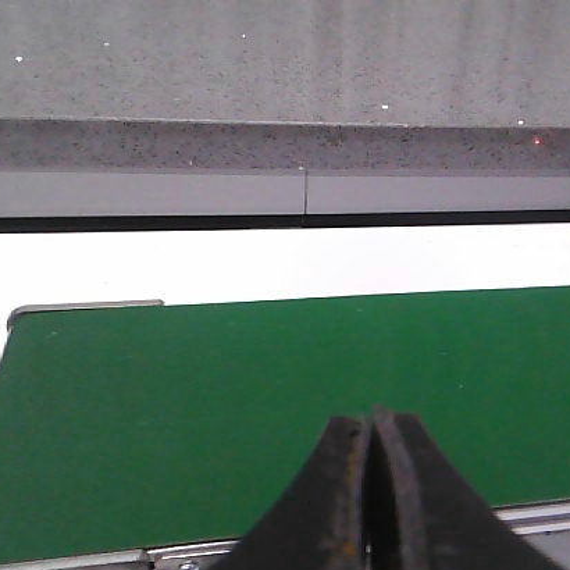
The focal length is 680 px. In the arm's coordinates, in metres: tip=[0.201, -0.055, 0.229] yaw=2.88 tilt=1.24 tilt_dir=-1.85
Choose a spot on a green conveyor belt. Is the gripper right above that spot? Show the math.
Green conveyor belt: pixel (141, 427)
Where the gripper would land: below the picture
Offset right in the picture ≈ -0.089 m
Offset up in the picture ≈ 0.144 m
Picture right, in the arm's axes = (cos(yaw), sin(yaw)) = (cos(2.88), sin(2.88)) = (-0.966, 0.259)
Picture up, in the arm's axes = (-sin(yaw), cos(yaw)) = (-0.259, -0.966)
Move = offset right * picture right + offset up * picture up = -0.089 * (-0.966, 0.259) + 0.144 * (-0.259, -0.966) = (0.049, -0.162) m
Goal = tip + move = (0.201, -0.055) + (0.049, -0.162) = (0.250, -0.217) m
Length of the move = sqrt(0.049^2 + (-0.162)^2) = 0.169 m
Lined up (within 0.02 m)? 0.169 >= 0.02, so no
